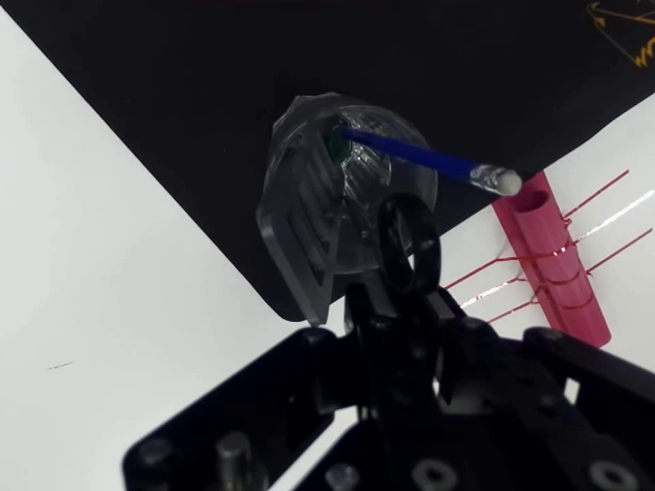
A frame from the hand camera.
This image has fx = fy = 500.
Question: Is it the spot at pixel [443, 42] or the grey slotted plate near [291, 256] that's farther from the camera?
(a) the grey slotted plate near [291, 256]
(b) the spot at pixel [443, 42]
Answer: b

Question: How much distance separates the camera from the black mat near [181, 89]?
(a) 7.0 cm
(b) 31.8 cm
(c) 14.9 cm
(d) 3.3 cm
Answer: b

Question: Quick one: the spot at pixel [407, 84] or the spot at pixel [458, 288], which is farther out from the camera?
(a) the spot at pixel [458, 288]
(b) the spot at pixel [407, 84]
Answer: a

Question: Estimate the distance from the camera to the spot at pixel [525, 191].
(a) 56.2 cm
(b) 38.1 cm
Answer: b

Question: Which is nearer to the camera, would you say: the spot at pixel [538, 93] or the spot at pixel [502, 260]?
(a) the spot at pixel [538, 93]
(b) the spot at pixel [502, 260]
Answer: a

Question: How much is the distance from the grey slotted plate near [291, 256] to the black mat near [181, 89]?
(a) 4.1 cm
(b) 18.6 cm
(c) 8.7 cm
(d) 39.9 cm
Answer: b

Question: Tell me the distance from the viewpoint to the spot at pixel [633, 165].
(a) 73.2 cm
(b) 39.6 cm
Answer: b

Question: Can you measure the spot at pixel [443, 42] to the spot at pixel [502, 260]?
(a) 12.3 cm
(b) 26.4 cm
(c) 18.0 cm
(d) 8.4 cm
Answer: c

